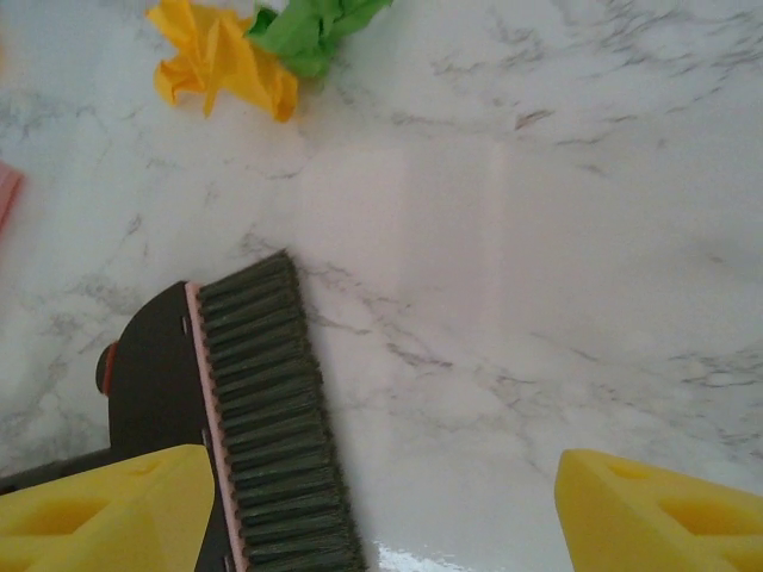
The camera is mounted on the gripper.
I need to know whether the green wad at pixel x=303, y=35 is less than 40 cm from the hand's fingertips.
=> yes
